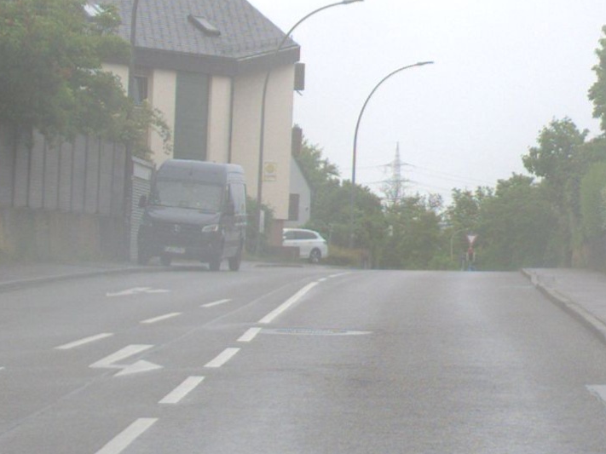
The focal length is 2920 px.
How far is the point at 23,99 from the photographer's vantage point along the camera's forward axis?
56.1m

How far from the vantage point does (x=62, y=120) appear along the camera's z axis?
58.2m

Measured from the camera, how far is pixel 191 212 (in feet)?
228

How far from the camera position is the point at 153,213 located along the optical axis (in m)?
72.9

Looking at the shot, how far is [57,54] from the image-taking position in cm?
5576

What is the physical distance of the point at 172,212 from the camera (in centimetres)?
6971

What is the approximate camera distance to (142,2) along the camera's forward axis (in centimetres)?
6921

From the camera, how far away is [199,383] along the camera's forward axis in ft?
73.1
